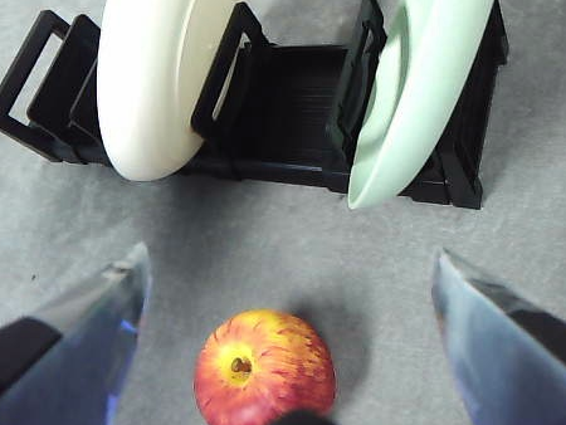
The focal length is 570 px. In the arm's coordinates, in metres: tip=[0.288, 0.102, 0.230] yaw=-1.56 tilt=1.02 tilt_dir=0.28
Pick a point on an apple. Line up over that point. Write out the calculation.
Apple: pixel (262, 372)
Where the gripper would land: (449, 421)
Gap right in the picture ≈ -0.079 m
Gap up in the picture ≈ 0.016 m
Picture right, in the arm's axes = (cos(yaw), sin(yaw)) = (cos(-1.56), sin(-1.56)) = (0.011, -1.000)
Picture up, in the arm's axes = (-sin(yaw), cos(yaw)) = (1.000, 0.011)
Move = gap right × picture right + gap up × picture up = -0.079 × (0.011, -1.000) + 0.016 × (1.000, 0.011) = (0.015, 0.079) m
New position = tip + move = (0.288, 0.102) + (0.015, 0.079) = (0.303, 0.181) m
Distance to move = √(0.015² + 0.079²) = 0.080 m
Lined up already (within 0.02 m)? 0.080 ≥ 0.02, so no
